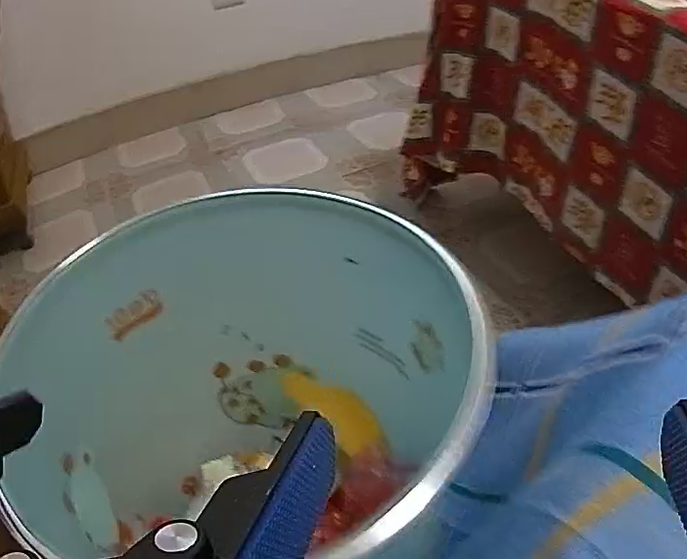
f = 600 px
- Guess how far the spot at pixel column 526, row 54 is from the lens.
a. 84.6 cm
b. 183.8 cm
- a. 84.6 cm
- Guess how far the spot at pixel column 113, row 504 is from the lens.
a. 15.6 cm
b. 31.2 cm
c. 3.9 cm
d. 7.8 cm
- b. 31.2 cm
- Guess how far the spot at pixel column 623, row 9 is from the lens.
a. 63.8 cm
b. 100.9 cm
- a. 63.8 cm
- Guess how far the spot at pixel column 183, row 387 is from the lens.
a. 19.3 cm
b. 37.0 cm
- b. 37.0 cm
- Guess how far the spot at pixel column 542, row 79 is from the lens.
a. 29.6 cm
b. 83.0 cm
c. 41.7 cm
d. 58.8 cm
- b. 83.0 cm
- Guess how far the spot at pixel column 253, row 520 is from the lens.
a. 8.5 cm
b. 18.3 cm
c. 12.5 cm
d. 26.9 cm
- a. 8.5 cm
